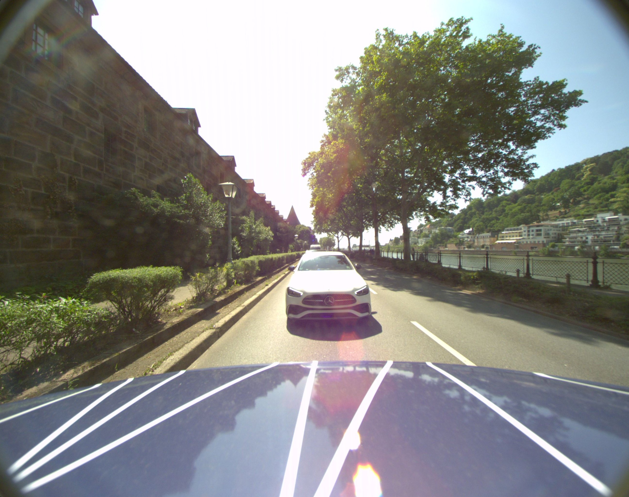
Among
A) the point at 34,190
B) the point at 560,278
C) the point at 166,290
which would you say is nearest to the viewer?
the point at 166,290

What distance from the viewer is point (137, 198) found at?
791 centimetres

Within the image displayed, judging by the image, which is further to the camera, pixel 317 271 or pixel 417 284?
pixel 417 284

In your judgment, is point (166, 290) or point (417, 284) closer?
point (166, 290)

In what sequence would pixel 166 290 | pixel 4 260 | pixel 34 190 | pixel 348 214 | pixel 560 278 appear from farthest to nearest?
pixel 348 214, pixel 560 278, pixel 34 190, pixel 4 260, pixel 166 290

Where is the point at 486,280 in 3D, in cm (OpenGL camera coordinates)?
(596, -104, -771)

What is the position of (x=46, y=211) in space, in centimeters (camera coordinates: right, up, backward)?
(-778, 113, -639)

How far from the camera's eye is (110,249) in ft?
25.3

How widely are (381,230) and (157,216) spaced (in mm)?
53804

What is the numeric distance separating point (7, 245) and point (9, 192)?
1337mm

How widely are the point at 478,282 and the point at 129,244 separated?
1274 cm

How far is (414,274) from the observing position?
1335cm

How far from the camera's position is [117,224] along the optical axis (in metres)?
7.76

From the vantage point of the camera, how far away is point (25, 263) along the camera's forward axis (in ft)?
19.4

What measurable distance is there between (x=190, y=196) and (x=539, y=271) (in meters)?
16.6

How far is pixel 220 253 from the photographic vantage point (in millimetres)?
18250

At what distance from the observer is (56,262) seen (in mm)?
6653

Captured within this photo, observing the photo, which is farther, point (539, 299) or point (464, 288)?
point (464, 288)

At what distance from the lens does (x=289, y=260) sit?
749 inches

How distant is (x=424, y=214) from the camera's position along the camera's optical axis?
31275mm

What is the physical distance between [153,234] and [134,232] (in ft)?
2.38

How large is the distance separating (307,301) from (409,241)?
17.7 metres

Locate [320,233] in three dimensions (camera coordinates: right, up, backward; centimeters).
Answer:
(164, 629, -7751)
